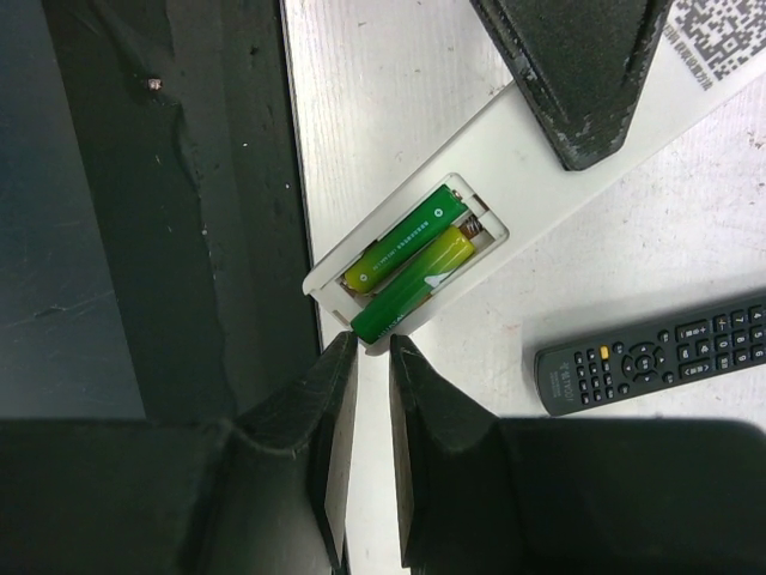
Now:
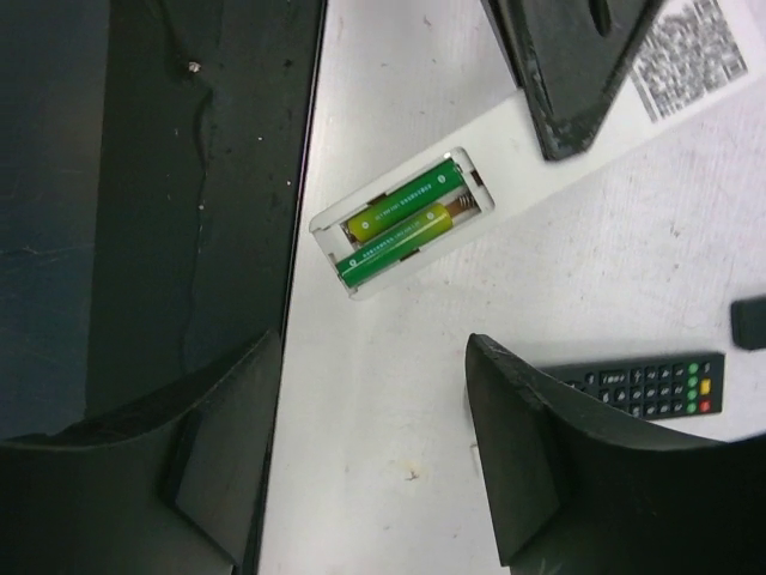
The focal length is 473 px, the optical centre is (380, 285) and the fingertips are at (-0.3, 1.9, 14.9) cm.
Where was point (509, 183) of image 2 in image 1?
[521, 204]
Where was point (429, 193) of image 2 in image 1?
[427, 231]
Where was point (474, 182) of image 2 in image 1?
[479, 207]
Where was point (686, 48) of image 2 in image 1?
out of view
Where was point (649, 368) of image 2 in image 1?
[736, 312]
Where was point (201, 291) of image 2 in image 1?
[227, 316]
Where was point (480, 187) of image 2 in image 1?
[487, 212]
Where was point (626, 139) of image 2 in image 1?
[669, 121]
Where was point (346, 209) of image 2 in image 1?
[339, 263]
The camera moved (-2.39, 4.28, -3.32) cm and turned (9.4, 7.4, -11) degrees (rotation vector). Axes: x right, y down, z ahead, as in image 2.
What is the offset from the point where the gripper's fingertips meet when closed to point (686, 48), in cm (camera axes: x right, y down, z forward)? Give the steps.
In image 1: out of view, so can't triangulate
Depth by eye ~ 13.6 cm
Right of the camera = (x - centre x) * depth / focal length = (686 - 380) * 13.6 / 473 = 8.8 cm
Down from the camera = (y - centre y) * depth / focal length = (48 - 285) * 13.6 / 473 = -6.8 cm
From the fingertips = (right, down, depth) - fingertips = (8.8, -6.8, 13.6) - (-0.3, 1.9, 14.9) = (9.1, -8.7, -1.3) cm
Between the fingers? no
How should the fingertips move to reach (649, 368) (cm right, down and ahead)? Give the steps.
In image 1: (736, 312)
Lens distortion: small
Without the rotation = (736, 312) rotated by (-9.4, -7.4, 11) degrees = (640, 445)
Parallax in y = 445 - 368 = 77 px
Pixels from centre = 445 - 285 = 160 px
Depth = (focal length * move down - pixels from centre * move ahead) / parallax = (473 * 4.28 - 160 * (-3.32)) / 77 = (2024.44 - (-531.2)) / 77 = 2555.64 / 77 = 33.2 cm
Right of the camera ~ 19.1 cm
Down from the camera ~ 5.8 cm
From the fingertips = (right, down, depth) - fingertips = (19.1, 5.8, 33.2) - (-0.3, 1.9, 14.9) = (19.4, 3.9, 18.3) cm
Between the fingers? no
